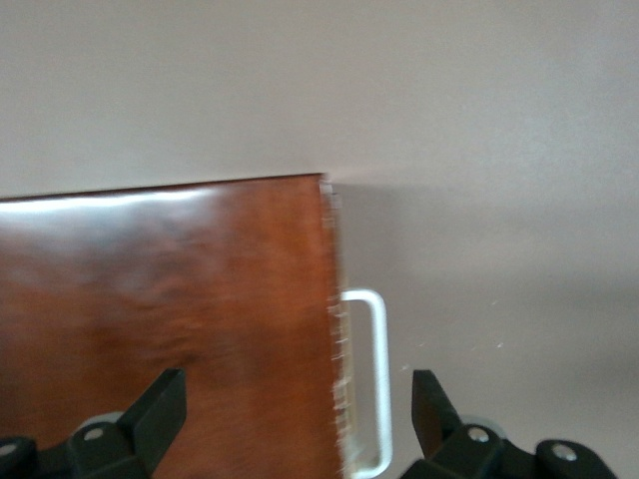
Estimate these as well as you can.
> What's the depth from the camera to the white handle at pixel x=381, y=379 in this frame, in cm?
approx. 48.4 centimeters
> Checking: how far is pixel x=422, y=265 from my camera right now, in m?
approx. 0.466 meters
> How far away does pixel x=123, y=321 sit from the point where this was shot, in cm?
approx. 25.7 centimeters
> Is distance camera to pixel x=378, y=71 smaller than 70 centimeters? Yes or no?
yes
